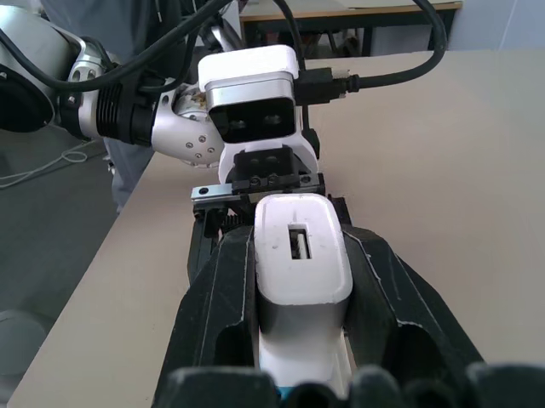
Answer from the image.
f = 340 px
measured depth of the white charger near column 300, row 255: 0.084 m
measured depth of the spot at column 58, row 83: 0.200 m
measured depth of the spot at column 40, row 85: 0.228 m
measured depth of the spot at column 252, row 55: 0.155 m
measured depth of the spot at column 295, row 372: 0.095 m
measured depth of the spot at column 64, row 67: 0.247 m
